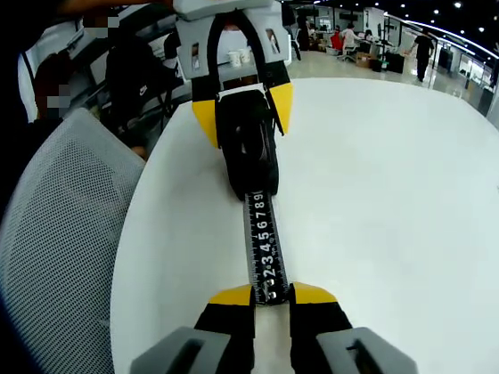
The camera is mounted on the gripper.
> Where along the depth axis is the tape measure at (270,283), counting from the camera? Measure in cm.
About 11.3 cm from the camera.
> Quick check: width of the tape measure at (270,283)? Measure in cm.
Around 2.5 cm across.
